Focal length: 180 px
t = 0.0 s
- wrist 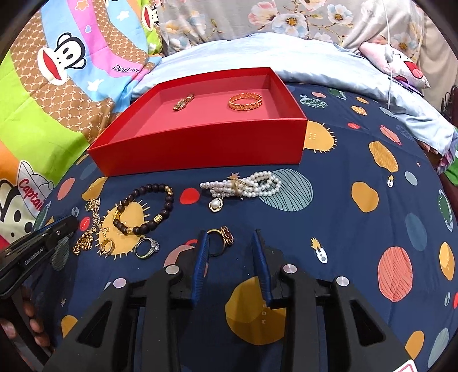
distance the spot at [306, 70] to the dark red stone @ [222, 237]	40.7cm.
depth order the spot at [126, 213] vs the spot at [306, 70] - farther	The spot at [306, 70].
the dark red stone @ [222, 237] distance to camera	13.3cm.
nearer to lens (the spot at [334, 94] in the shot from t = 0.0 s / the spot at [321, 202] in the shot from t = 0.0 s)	The spot at [321, 202] in the shot from t = 0.0 s.
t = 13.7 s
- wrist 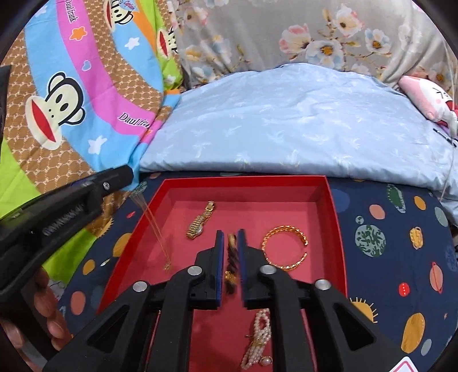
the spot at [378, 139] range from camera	27.1cm.
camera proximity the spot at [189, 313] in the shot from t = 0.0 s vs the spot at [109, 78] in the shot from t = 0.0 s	The spot at [189, 313] in the shot from t = 0.0 s.
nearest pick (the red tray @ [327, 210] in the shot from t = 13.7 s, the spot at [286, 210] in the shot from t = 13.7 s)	The red tray @ [327, 210] in the shot from t = 13.7 s.
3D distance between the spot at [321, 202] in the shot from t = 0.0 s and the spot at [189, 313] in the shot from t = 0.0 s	13.6cm.
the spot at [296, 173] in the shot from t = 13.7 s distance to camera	27.0cm.
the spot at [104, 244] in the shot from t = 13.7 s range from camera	26.1cm.
